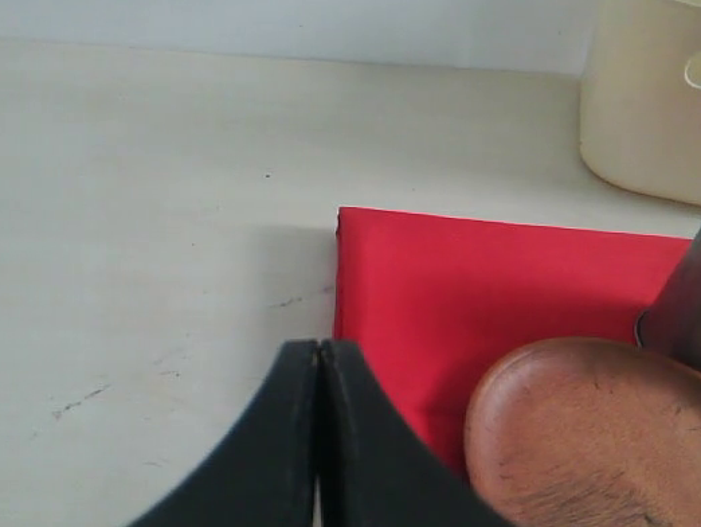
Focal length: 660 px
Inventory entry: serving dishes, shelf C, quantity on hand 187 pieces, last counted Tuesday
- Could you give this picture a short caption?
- Gripper over a dish on red
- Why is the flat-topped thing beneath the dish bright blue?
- It's red, not blue.
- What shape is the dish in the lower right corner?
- It looks round, with a shallow raised rim.
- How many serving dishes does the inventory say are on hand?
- 187 pieces
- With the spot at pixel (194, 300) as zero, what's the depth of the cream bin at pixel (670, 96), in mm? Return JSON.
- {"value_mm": 61}
